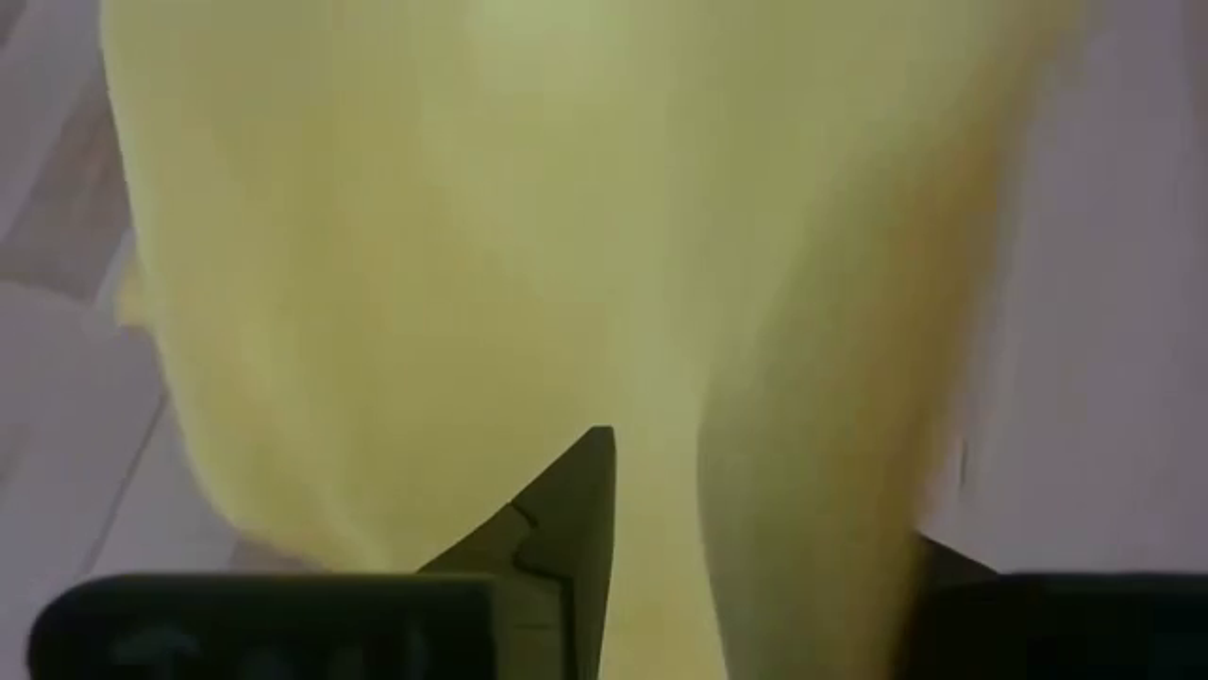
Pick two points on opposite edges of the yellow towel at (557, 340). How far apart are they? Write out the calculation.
True size ≈ 26.3 cm
Opposite edges: (157, 340), (959, 340)
Size in the image = 959 − 157 = 802 px
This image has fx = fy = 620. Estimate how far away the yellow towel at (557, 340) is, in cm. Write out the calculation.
Distance = focal length × true size ÷ size in the image = 620 × 26.3 ÷ 802 = 20.3 cm
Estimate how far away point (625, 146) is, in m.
0.216
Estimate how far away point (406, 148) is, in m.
0.218
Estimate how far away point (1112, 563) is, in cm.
17.6
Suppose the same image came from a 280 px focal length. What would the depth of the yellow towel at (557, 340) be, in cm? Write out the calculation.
Distance = focal length × true size ÷ size in the image = 280 × 26.3 ÷ 802 = 9.2 cm
